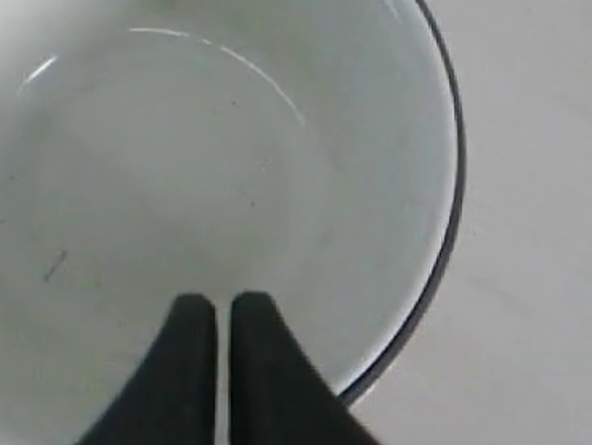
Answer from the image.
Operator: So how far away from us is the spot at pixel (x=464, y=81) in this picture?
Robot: Roughly 251 mm
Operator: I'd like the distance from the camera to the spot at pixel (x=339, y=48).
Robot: Roughly 182 mm
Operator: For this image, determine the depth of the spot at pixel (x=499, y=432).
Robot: Roughly 226 mm
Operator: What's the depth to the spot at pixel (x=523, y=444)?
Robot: Roughly 226 mm
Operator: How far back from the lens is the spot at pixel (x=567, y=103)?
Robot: Roughly 253 mm
